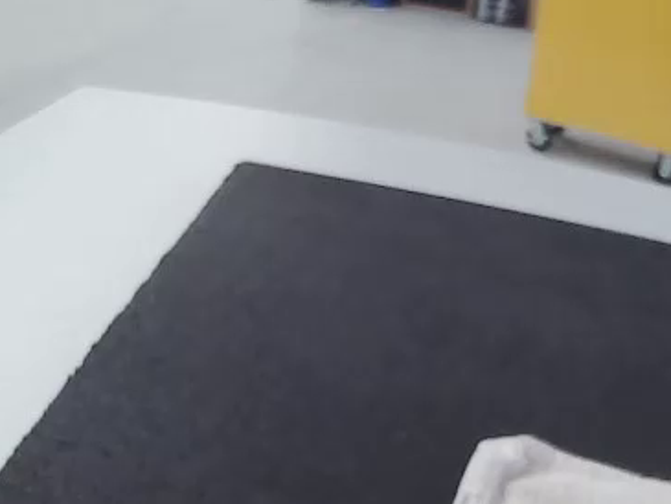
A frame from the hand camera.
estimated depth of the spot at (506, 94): 4.4 meters
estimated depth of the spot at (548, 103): 3.6 meters
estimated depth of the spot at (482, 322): 0.6 meters
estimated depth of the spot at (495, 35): 5.6 meters
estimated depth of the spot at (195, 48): 4.4 meters
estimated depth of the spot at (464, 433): 0.5 meters
